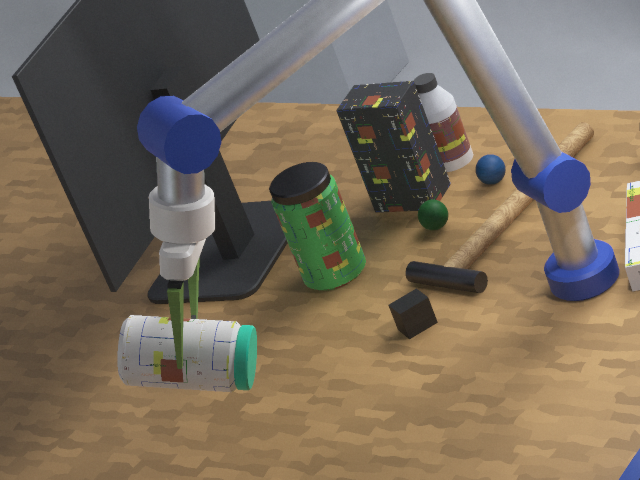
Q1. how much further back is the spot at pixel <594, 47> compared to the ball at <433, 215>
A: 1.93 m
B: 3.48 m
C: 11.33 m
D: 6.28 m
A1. A

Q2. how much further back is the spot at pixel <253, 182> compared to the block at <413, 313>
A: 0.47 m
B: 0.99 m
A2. A

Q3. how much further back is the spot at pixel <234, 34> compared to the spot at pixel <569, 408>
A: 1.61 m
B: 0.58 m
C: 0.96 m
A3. B

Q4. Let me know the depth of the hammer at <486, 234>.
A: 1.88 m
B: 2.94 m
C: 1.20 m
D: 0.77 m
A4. B

